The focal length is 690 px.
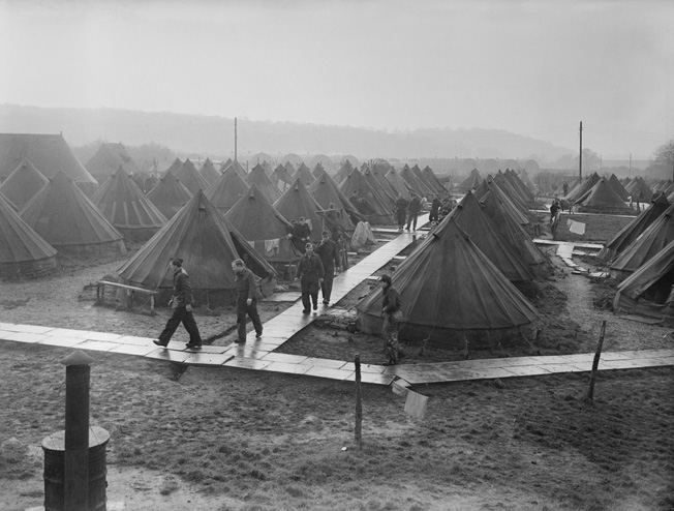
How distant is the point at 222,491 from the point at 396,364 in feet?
19.0

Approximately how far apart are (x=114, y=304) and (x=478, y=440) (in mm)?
11244

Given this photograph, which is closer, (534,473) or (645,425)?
(534,473)

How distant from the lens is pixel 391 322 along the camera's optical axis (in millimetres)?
13156

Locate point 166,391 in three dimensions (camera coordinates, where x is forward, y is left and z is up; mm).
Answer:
(11742, 2886, -2307)

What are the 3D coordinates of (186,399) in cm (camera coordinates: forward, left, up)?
(1140, 248, -238)

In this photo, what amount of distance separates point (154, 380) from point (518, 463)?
6.50 meters

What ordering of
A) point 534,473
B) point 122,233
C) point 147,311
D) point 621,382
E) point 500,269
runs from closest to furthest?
point 534,473 < point 621,382 < point 147,311 < point 500,269 < point 122,233

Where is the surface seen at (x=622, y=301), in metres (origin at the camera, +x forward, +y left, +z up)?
(19.05, -7.87, -1.27)

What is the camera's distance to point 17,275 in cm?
2139

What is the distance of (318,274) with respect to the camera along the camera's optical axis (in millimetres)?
16953

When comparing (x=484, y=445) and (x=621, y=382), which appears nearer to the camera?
(x=484, y=445)

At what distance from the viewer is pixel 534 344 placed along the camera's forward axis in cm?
1502

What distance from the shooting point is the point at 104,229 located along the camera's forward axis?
26.5 meters

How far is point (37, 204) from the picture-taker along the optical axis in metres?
26.1

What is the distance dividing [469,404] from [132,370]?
6118 mm

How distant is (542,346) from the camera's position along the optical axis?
49.2 ft

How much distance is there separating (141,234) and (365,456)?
2258 cm

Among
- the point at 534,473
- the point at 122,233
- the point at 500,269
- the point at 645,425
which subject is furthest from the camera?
the point at 122,233

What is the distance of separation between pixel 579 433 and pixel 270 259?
47.0ft

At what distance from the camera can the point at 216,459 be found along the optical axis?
29.3ft

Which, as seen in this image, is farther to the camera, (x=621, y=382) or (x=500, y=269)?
(x=500, y=269)

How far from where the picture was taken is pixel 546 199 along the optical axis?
224 ft
